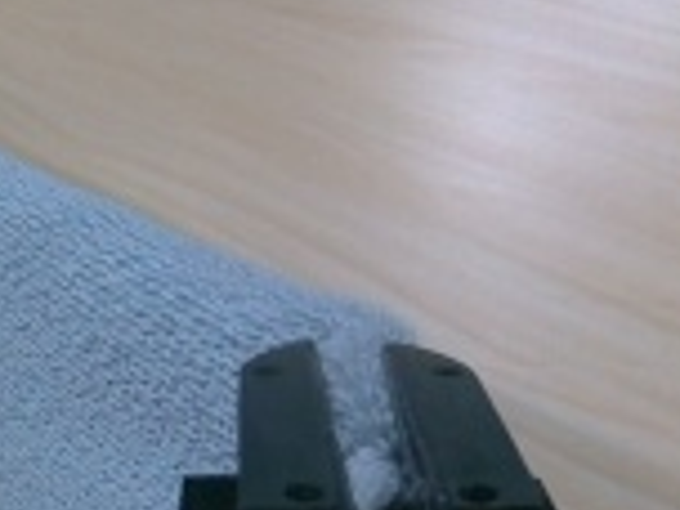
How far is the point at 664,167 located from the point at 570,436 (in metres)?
0.124

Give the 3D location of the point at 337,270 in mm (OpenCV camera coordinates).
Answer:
(-1, 6, 334)

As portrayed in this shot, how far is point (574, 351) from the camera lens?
0.967 feet

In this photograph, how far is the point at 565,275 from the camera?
1.047 feet

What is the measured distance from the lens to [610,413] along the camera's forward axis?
0.275m

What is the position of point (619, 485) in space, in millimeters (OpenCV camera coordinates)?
(73, 61, 257)

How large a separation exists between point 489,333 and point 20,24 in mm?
327

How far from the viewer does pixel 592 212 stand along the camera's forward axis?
341mm

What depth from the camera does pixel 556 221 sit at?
339 mm

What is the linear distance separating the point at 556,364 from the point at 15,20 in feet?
1.167

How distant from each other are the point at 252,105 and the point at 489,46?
10.3 cm

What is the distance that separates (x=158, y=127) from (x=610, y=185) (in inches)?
7.28

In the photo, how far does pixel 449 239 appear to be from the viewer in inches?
13.39

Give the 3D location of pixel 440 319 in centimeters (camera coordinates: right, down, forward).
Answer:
(3.1, 2.1, 31.1)

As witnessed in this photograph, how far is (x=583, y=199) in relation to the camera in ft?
1.138

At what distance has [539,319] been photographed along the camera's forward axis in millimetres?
306

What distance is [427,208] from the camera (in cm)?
35.4
